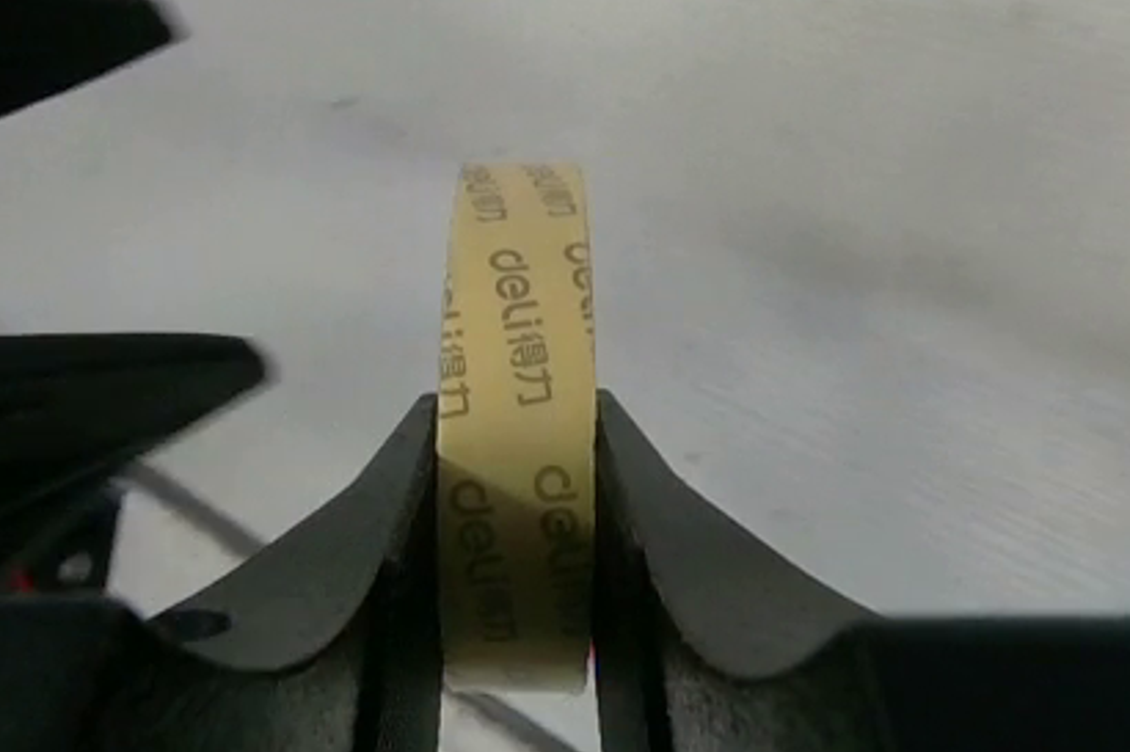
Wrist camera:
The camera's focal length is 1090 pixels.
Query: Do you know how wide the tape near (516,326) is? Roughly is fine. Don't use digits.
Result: two centimetres
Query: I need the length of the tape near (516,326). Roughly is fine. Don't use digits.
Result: seven centimetres
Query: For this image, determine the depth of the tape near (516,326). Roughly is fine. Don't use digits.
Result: thirteen centimetres
